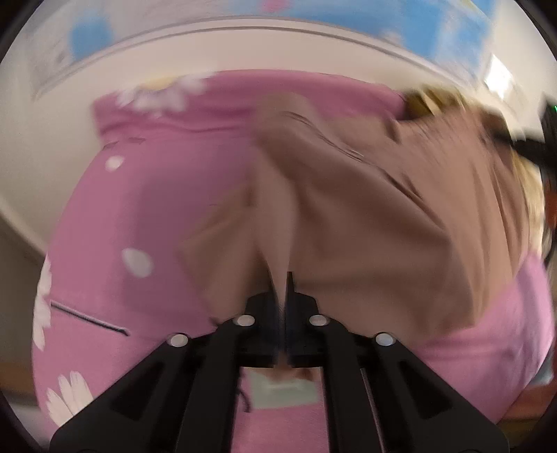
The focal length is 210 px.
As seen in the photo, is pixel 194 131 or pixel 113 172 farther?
pixel 194 131

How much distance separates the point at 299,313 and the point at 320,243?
6.1cm

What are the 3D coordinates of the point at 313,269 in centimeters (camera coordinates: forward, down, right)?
(13.2, 2.8, 2.1)

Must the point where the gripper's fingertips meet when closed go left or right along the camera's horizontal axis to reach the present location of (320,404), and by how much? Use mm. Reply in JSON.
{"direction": "right", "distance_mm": 29}

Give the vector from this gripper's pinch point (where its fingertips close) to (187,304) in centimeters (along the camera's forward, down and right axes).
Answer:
(1.5, 2.5, -7.0)

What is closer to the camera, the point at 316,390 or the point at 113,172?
the point at 316,390

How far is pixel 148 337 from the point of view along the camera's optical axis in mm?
125

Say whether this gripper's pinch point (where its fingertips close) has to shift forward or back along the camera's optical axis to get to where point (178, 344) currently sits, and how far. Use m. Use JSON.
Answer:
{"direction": "back", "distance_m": 0.069}

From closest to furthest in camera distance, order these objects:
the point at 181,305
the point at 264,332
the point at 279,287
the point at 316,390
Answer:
the point at 264,332
the point at 279,287
the point at 316,390
the point at 181,305

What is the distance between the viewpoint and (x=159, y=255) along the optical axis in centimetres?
16.2

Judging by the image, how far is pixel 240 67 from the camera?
238 millimetres

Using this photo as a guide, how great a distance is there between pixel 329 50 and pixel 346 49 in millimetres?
25

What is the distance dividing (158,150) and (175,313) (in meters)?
0.205

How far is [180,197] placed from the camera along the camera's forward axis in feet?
0.645

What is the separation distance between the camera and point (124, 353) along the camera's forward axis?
11.2 centimetres

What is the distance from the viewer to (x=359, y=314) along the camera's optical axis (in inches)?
4.82

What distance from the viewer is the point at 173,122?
28.2 centimetres

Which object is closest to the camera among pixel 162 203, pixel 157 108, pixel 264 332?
pixel 264 332

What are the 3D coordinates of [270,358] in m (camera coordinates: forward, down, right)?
(0.064, 0.046, -0.004)

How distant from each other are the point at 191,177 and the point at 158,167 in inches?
2.04

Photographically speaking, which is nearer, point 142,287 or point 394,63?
point 142,287

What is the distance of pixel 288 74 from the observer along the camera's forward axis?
25.0 centimetres

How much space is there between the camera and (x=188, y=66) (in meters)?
0.221

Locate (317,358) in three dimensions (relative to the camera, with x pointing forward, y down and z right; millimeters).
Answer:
(64, 46, 13)

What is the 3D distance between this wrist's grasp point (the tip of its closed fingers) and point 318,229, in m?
0.042

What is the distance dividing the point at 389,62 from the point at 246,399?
43.1 centimetres

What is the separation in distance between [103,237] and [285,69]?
12.18 inches
